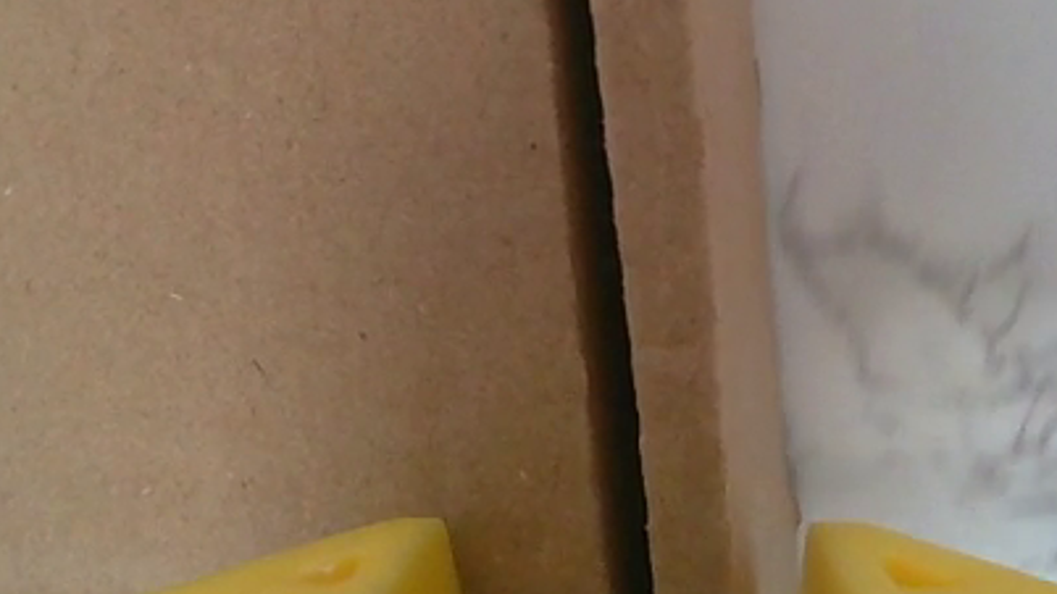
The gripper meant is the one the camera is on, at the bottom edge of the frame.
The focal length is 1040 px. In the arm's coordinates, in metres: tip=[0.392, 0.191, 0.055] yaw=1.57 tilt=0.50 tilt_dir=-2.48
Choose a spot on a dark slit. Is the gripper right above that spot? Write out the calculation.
Dark slit: at (587, 109)
Going straight down, the gripper lands at: (624, 568)
Offset right in the image ≈ -0.003 m
Offset up in the image ≈ 0.042 m
Image right, in the arm's axes = (cos(yaw), sin(yaw)) = (cos(1.57), sin(1.57)) = (0.001, 1.000)
Image up, in the arm's axes = (-sin(yaw), cos(yaw)) = (-1.000, 0.001)
Move = offset right × image right + offset up × image up = -0.003 × (0.001, 1.000) + 0.042 × (-1.000, 0.001) = (-0.042, -0.003) m
New position = tip + move = (0.392, 0.191) + (-0.042, -0.003) = (0.350, 0.188) m
Length of the move = √((-0.042)² + (-0.003)²) = 0.042 m
Lined up (within 0.02 m)? 0.042 ≥ 0.02, so no
